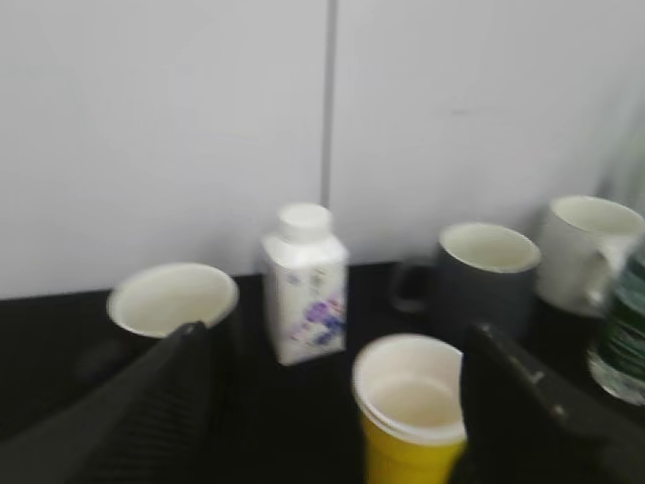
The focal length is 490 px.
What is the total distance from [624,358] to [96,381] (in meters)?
0.36

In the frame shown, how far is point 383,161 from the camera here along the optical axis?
0.49 m

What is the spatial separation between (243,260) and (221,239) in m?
0.03

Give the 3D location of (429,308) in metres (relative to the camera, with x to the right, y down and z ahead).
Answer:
(0.092, 0.071, 0.427)

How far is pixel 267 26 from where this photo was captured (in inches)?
16.02

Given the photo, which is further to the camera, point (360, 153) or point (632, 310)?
point (360, 153)

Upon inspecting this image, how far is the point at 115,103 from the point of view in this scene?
0.41m

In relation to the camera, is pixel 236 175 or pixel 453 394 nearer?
pixel 453 394

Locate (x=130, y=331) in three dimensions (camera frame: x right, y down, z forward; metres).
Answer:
(-0.115, 0.063, 0.298)

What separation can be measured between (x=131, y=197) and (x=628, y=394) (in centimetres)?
42.9

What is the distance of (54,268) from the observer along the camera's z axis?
0.46 meters

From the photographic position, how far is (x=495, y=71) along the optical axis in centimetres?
47.4

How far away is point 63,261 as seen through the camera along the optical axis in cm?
46.3

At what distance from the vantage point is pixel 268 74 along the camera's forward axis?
16.78 inches

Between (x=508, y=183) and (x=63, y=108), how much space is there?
43.6cm

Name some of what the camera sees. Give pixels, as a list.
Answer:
- yellow cup [413, 424]

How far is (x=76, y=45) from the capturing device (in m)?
0.38

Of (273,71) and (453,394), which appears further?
(273,71)
